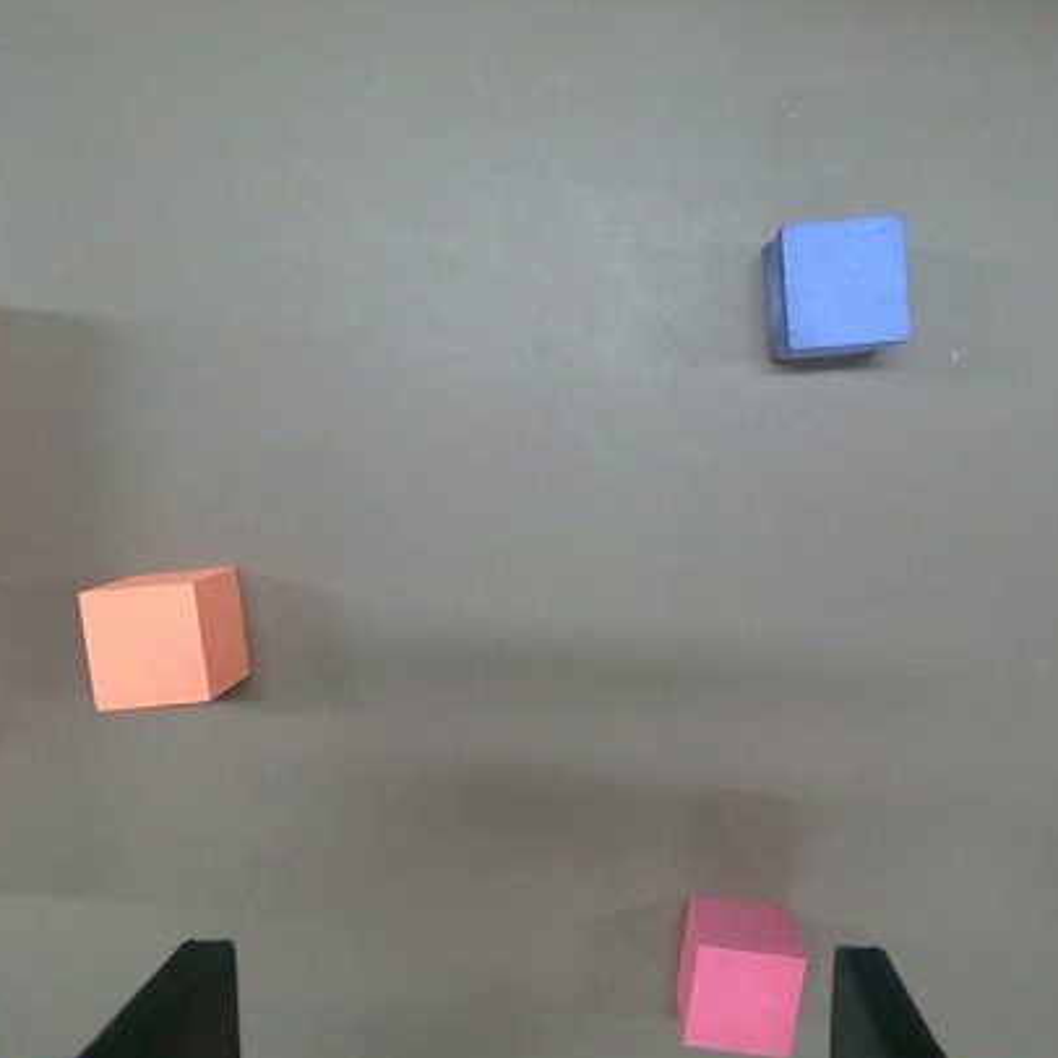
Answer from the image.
What width must the gripper clear to close on the bottom block at (741, 952)?

about 0.06 m

What's the distance to the bottom block at (741, 952) from the camera position?

about 0.53 m

